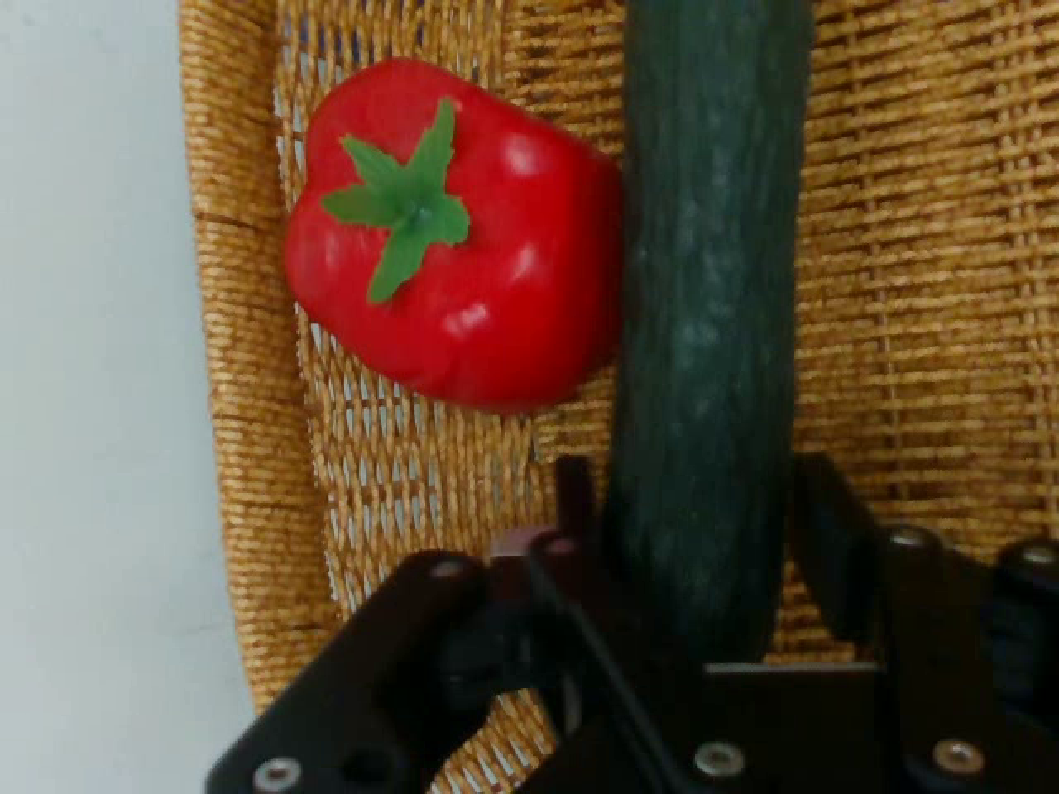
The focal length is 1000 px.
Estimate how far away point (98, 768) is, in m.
0.35
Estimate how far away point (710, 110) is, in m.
0.16
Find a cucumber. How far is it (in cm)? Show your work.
Location: (710, 313)
Edges: (624, 326), (793, 333)
Size in the image = √((793 - 624)² + (333 - 326)²) = 169 px
Physical size ≈ 2.9 cm
Depth = focal length × physical size / size in the image = 1000 × 2.9 / 169 = 17.2 cm
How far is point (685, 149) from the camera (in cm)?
16.4
